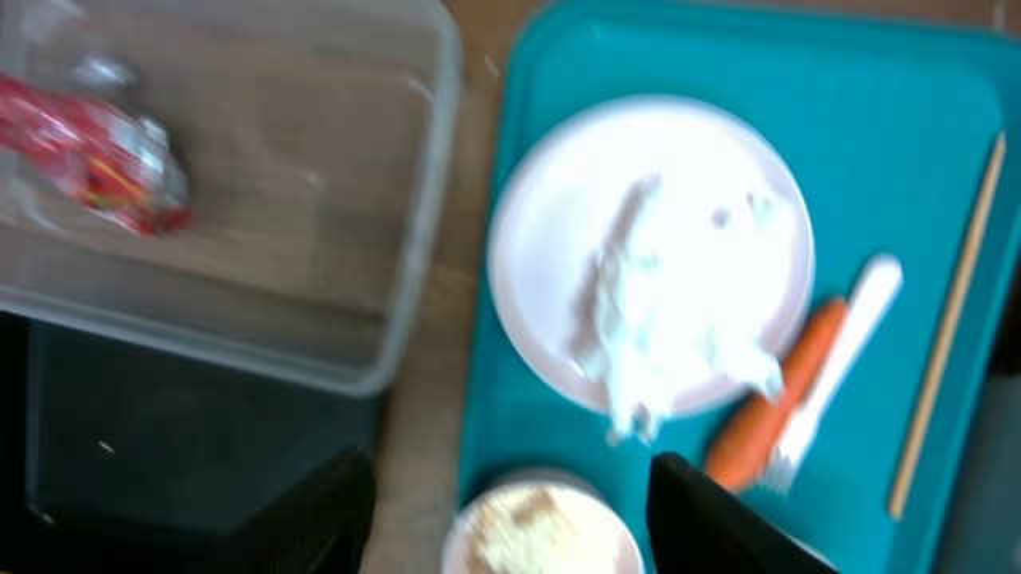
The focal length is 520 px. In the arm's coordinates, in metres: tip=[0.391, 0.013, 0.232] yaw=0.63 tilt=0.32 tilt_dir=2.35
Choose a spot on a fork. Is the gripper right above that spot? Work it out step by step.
Fork: pixel (881, 279)
Where the gripper would land: (529, 289)
Error right in the picture ≈ 0.209 m
Error up in the picture ≈ 0.012 m
Picture right, in the arm's axes = (cos(yaw), sin(yaw)) = (cos(0.63), sin(0.63)) = (0.808, 0.589)
Picture up, in the arm's axes = (-sin(yaw), cos(yaw)) = (-0.589, 0.808)
Move = error right × picture right + error up × picture up = 0.209 × (0.808, 0.589) + 0.012 × (-0.589, 0.808) = (0.162, 0.133) m
New position = tip + move = (0.391, 0.013) + (0.162, 0.133) = (0.553, 0.146) m
Distance to move = √(0.162² + 0.133²) = 0.210 m
Lined up (within 0.02 m)? 0.210 ≥ 0.02, so no
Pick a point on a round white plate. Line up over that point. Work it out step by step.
Round white plate: pixel (640, 136)
Where the gripper would land: (529, 289)
Error right in the picture ≈ 0.063 m
Error up in the picture ≈ 0.094 m
Picture right, in the arm's axes = (cos(yaw), sin(yaw)) = (cos(0.63), sin(0.63)) = (0.808, 0.589)
Picture up, in the arm's axes = (-sin(yaw), cos(yaw)) = (-0.589, 0.808)
Move = error right × picture right + error up × picture up = 0.063 × (0.808, 0.589) + 0.094 × (-0.589, 0.808) = (-0.004, 0.113) m
New position = tip + move = (0.391, 0.013) + (-0.004, 0.113) = (0.387, 0.126) m
Distance to move = √((-0.004)² + 0.113²) = 0.113 m
Already lined up (within 0.02 m)? 0.113 ≥ 0.02, so no
